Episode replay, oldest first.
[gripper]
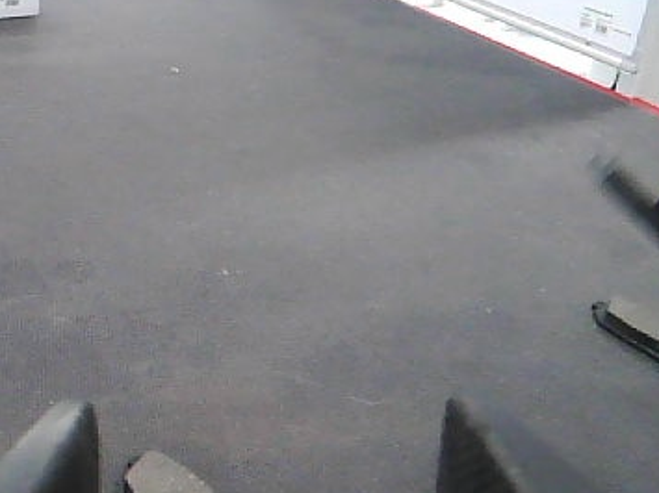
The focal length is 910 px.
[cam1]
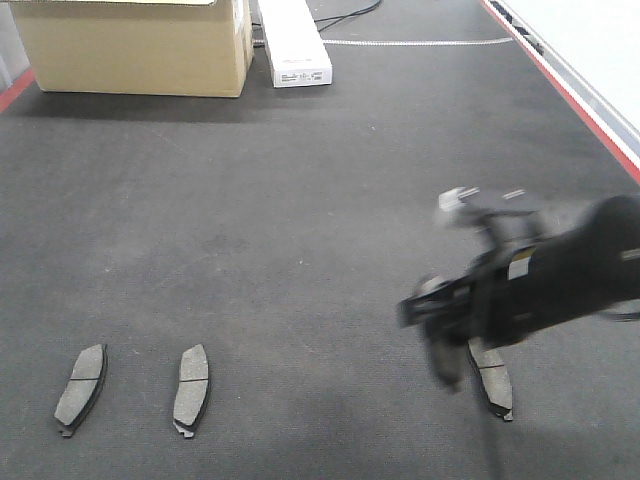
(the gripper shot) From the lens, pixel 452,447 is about 11.6 cm away.
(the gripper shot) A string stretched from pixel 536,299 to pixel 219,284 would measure 22.0 cm.
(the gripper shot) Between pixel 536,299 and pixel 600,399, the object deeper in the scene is pixel 536,299.
